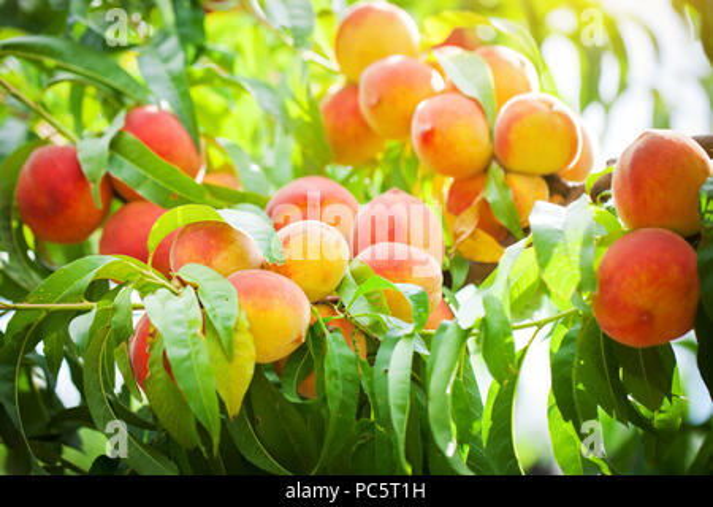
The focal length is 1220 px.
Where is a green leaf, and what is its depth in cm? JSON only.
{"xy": [105, 407], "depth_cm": 79.3}
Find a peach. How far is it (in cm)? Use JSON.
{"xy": [647, 289], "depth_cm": 72.6}
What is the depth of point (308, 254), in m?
0.82
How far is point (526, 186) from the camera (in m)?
0.95
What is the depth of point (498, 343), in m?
0.73
